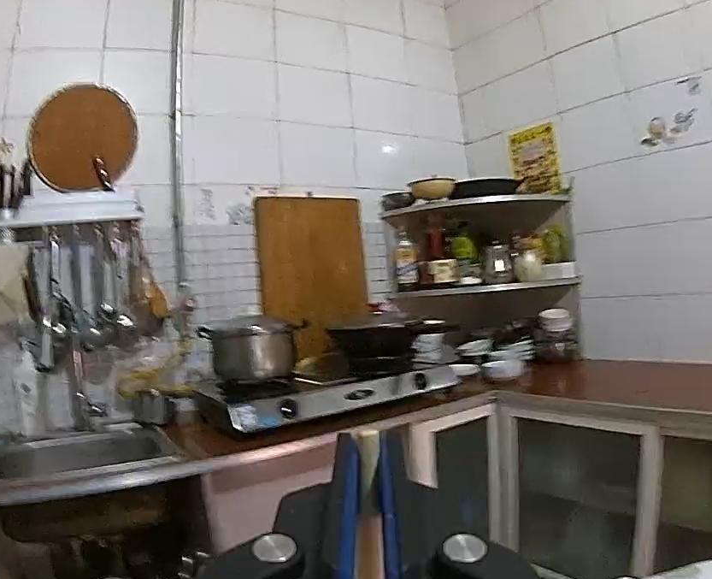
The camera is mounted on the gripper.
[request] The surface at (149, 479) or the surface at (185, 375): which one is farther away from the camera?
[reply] The surface at (185, 375) is the farther one.
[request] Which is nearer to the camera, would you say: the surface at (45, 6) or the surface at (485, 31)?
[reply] Pretty sure it's the surface at (45, 6).
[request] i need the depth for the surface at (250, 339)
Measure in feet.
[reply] About 4.4 ft.
